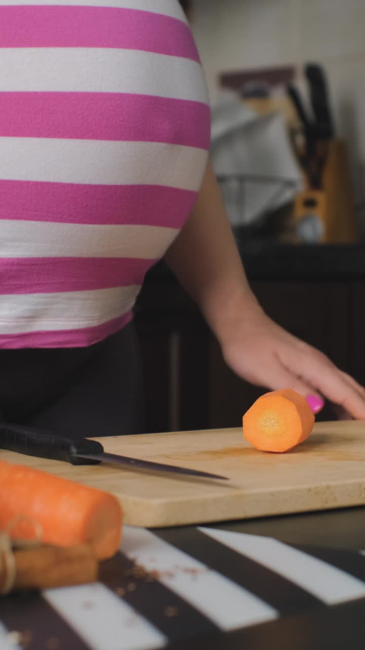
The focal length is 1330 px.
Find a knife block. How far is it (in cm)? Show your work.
Location: (331, 198)
Edges: (330, 242), (334, 138)
Size in pixels = sqrt((334 - 330)**2 + (242 - 138)**2) = 104 px
Real size ~ 18.0 cm
Distance from the camera = focal length * real size / size in pixels = 1330 * 18.0 / 104 = 230.2 cm
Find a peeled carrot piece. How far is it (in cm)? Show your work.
Location: (278, 421)
Edges: (244, 434), (309, 408)
Size in pixels = sqrt((309 - 244)**2 + (434 - 408)**2) = 70 px
Real size ~ 4.9 cm
Distance from the camera = focal length * real size / size in pixels = 1330 * 4.9 / 70 = 93.1 cm
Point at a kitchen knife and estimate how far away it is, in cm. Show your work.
Location: (320, 100)
Edges: (312, 63), (328, 139)
Size in pixels = sqrt((328 - 312)**2 + (139 - 63)**2) = 78 px
Real size ~ 13.6 cm
Distance from the camera = focal length * real size / size in pixels = 1330 * 13.6 / 78 = 231.9 cm
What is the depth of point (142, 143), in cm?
98.4
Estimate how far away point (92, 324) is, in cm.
102.5
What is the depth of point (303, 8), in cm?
245.0
